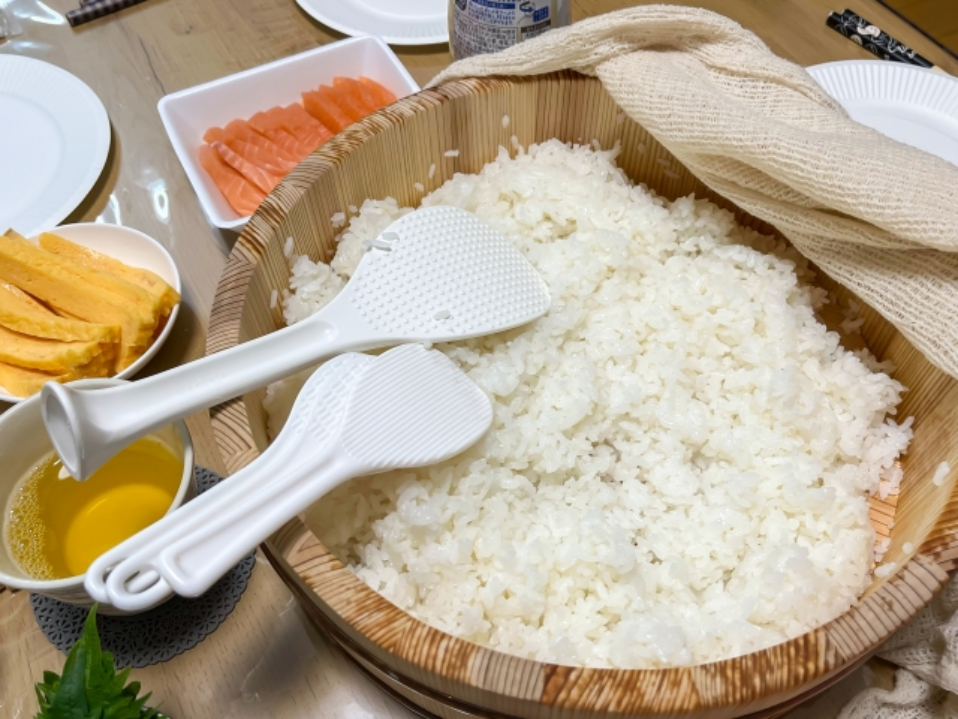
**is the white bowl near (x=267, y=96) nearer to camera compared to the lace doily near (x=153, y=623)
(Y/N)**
N

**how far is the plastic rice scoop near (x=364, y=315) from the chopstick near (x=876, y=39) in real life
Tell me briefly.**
About 17.1 inches, straight-line.

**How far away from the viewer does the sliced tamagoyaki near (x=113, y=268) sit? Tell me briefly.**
19.5 inches or so.

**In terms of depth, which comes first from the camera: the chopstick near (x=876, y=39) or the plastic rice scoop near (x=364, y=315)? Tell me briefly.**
The plastic rice scoop is closest.

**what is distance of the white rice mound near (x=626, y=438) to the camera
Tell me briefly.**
I'd say 17.1 inches.

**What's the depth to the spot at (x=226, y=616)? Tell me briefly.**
16.2 inches, roughly.

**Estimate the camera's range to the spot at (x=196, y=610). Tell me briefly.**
It's roughly 16.2 inches from the lens.

